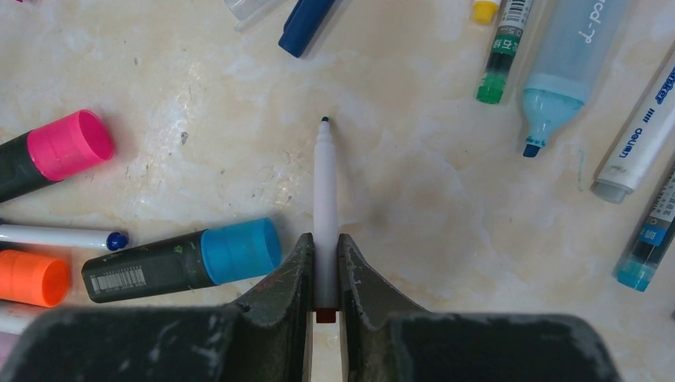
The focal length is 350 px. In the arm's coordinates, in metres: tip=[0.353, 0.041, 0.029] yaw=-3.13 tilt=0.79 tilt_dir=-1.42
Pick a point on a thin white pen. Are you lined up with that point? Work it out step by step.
Thin white pen: pixel (326, 300)
Where the gripper would land if lowered vertically: (333, 234)
Gap right in the image ~ 0.005 m (measured parallel to the ground, though from here the point appears left of the landing spot)
Gap up in the image ~ -0.014 m
Image right, in the arm's axes = (cos(yaw), sin(yaw)) = (cos(-3.13), sin(-3.13)) = (-1.000, -0.012)
Image up, in the arm's axes = (-sin(yaw), cos(yaw)) = (0.012, -1.000)
Move = gap right * image right + gap up * image up = 0.005 * (-1.000, -0.012) + (-0.014) * (0.012, -1.000) = (-0.005, 0.014) m
Goal = tip + move = (0.353, 0.041) + (-0.005, 0.014) = (0.348, 0.055) m
Length of the move = sqrt((-0.005)**2 + 0.014**2) = 0.015 m
Lined up (within 0.02 m)? 0.015 < 0.02, so yes
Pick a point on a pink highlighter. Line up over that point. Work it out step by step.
Pink highlighter: pixel (64, 147)
Where the gripper would land if lowered vertically: (333, 234)
Gap right in the image ~ -0.127 m
Gap up in the image ~ 0.039 m
Image right, in the arm's axes = (cos(yaw), sin(yaw)) = (cos(-3.13), sin(-3.13)) = (-1.000, -0.012)
Image up, in the arm's axes = (-sin(yaw), cos(yaw)) = (0.012, -1.000)
Move = gap right * image right + gap up * image up = -0.127 * (-1.000, -0.012) + 0.039 * (0.012, -1.000) = (0.127, -0.037) m
Goal = tip + move = (0.353, 0.041) + (0.127, -0.037) = (0.480, 0.004) m
Length of the move = sqrt(0.127**2 + (-0.037)**2) = 0.132 m
Already lined up (within 0.02 m)? 0.132 >= 0.02, so no
